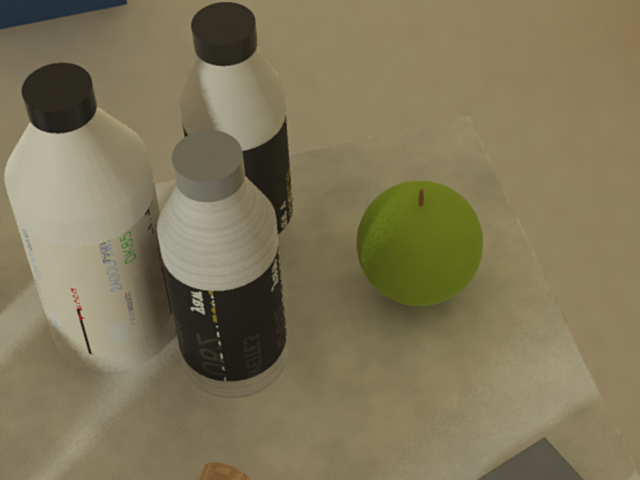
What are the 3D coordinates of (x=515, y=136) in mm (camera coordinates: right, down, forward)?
(268, -142, 1879)

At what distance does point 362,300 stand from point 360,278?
0.01 metres

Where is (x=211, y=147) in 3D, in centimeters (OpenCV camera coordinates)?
(-4.6, -3.9, 58.3)

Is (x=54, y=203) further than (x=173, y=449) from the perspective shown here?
No

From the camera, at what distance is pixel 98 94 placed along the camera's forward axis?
6.428ft

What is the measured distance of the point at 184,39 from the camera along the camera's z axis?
6.652 ft

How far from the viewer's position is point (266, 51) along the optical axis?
6.578 ft

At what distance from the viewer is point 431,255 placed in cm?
66.5

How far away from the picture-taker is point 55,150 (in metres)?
0.59

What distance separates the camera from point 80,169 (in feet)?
1.94

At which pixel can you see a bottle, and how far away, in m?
(89,224), 0.602 m

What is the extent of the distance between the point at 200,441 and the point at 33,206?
0.471ft

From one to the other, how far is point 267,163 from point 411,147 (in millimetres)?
130

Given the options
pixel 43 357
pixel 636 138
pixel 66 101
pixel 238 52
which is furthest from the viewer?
pixel 636 138

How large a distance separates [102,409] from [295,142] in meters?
1.23

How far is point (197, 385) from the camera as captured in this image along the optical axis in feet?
2.23

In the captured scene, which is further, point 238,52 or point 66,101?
point 238,52

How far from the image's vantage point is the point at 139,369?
2.258 ft
